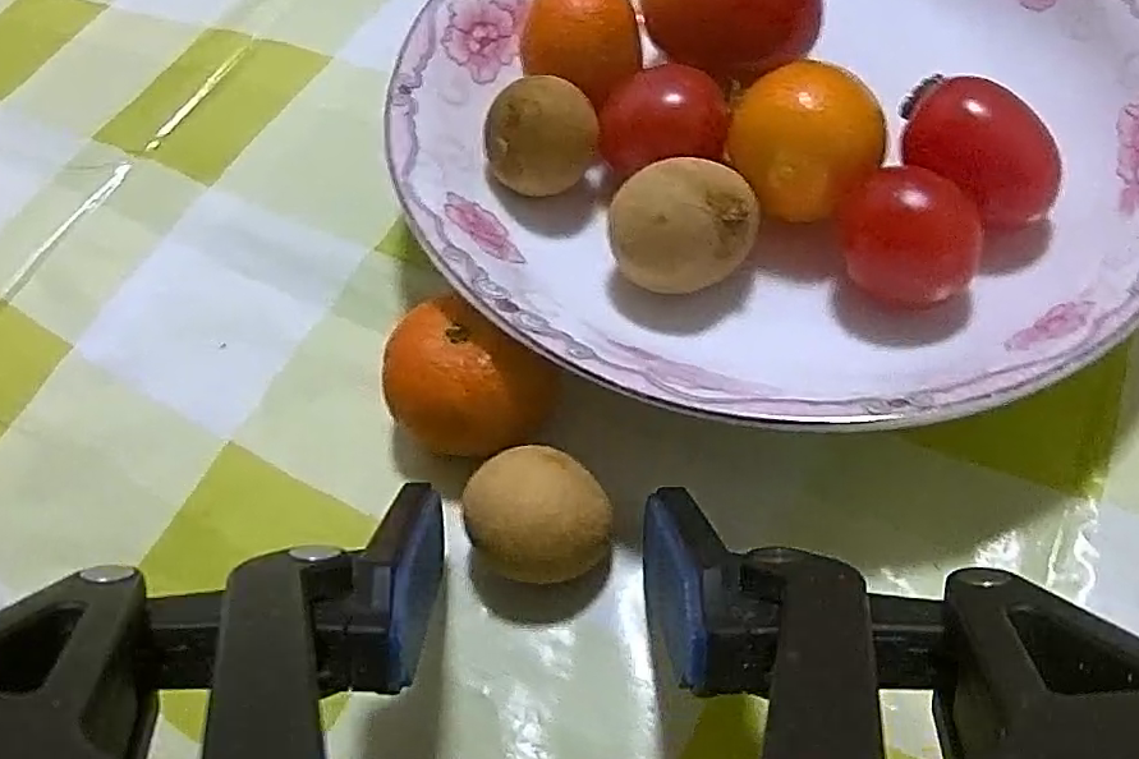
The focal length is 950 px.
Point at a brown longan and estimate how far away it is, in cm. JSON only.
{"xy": [536, 511], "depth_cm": 15.6}
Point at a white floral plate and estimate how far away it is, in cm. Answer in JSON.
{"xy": [1097, 15], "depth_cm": 19.7}
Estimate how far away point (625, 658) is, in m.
0.15
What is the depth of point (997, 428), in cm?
16.8
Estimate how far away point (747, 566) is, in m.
0.10
